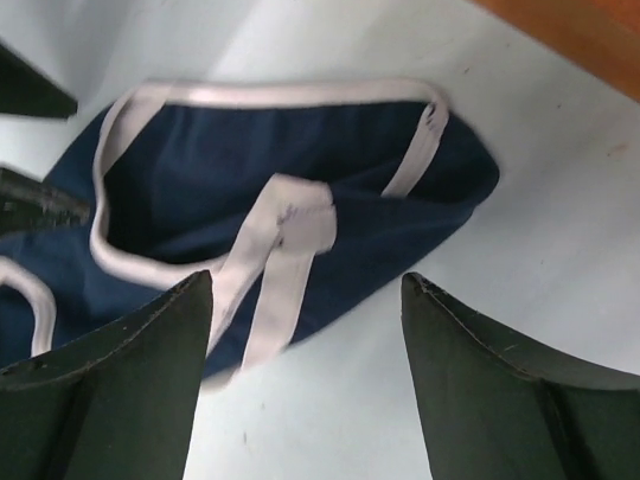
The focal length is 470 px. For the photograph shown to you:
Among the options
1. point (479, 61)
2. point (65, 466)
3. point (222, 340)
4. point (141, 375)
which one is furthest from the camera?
point (222, 340)

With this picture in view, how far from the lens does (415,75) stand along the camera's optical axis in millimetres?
164

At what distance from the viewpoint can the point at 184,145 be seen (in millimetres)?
192

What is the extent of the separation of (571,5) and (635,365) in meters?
0.119

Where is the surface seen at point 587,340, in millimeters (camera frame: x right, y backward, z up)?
(92, -162, -35)

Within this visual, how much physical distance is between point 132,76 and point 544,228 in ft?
0.583

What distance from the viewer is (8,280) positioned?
8.94 inches

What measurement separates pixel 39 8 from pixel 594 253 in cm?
25.4

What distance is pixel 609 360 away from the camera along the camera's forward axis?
0.161 m

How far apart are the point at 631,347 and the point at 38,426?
17.4 centimetres

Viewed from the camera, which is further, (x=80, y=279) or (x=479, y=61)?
(x=80, y=279)

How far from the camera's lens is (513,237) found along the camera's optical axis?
163mm

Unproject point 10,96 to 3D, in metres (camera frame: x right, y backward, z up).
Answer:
(-0.130, -0.188, 0.060)

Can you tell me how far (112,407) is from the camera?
2.96 inches

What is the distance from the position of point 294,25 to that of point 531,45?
8.5cm

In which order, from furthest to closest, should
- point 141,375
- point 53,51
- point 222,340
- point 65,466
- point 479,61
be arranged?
point 53,51, point 222,340, point 479,61, point 141,375, point 65,466

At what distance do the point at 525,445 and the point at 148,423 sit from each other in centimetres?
6.8

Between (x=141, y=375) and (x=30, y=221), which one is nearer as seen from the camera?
(x=141, y=375)

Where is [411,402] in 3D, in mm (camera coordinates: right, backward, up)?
(36, -186, -64)

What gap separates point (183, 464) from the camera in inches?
4.58

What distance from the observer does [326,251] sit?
169 mm

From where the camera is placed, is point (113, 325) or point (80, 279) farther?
point (80, 279)

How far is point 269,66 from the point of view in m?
0.180
